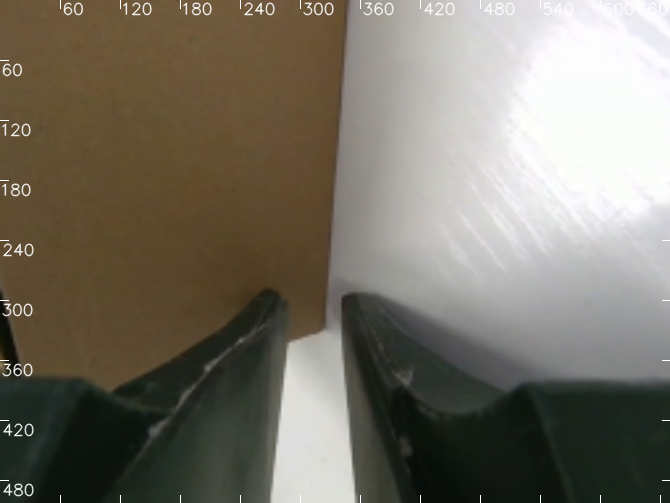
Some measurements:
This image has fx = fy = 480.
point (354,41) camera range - 13 cm.
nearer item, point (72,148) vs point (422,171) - Point (72,148).
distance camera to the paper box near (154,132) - 11 cm.
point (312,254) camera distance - 16 cm.
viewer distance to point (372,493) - 9 cm.
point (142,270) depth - 12 cm.
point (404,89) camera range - 12 cm.
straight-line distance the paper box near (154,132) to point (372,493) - 9 cm.
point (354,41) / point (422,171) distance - 4 cm.
